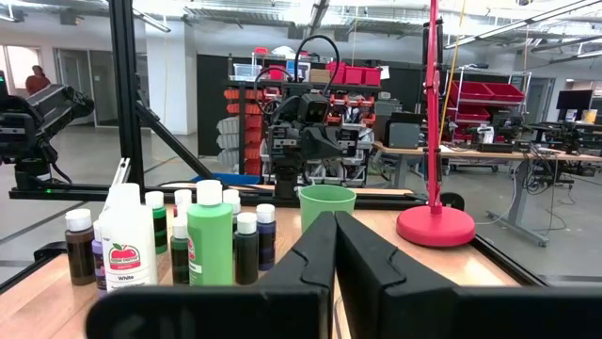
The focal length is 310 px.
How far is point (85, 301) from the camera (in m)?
0.38
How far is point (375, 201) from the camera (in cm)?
75.7
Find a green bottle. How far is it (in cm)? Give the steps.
Location: (210, 213)
Edges: (188, 233), (231, 232)
Size in pixels = √((231 - 188)² + (233 - 232)²) = 43 px
Actual size ≈ 4.5 cm
Depth = focal length × actual size / size in pixels = 310 × 4.5 / 43 = 32.4 cm
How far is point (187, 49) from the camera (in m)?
5.08
